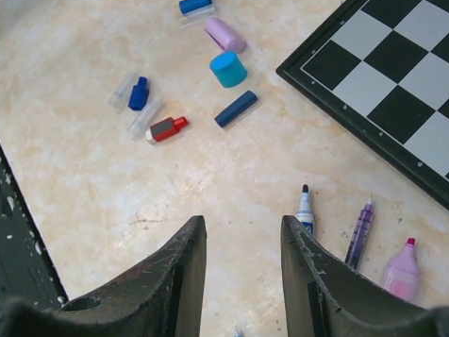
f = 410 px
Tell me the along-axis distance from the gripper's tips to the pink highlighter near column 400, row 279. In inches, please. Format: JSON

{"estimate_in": 1.5}

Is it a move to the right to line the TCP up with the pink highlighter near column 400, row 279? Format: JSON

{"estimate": true}

